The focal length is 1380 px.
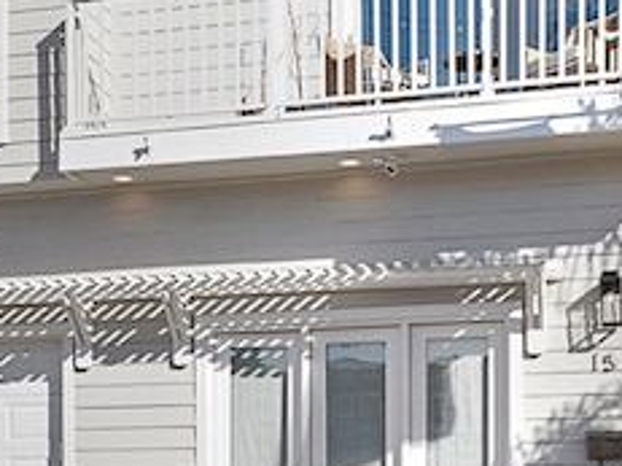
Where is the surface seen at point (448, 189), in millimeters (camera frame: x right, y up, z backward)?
(967, 308, -9764)

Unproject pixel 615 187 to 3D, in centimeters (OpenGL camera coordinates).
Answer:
(208, 32, -949)

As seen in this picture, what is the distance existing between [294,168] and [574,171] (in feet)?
6.41

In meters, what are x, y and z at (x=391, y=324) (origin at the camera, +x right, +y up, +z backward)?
(0.57, -0.64, -9.85)

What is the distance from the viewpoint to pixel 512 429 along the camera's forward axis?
31.4ft

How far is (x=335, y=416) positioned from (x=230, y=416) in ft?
2.63

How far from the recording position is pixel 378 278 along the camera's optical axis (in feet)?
31.7

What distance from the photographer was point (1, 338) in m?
10.7

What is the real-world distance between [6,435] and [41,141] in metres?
2.29

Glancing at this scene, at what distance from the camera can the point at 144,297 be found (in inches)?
401

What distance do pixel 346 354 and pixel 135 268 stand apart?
171 cm

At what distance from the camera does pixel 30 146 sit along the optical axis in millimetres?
10270

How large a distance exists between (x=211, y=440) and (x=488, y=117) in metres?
3.12

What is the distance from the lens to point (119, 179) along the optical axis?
33.1ft

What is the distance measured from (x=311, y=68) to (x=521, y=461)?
313cm

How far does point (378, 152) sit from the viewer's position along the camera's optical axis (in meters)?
9.41

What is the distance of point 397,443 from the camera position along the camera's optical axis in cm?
974

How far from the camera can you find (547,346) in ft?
31.5
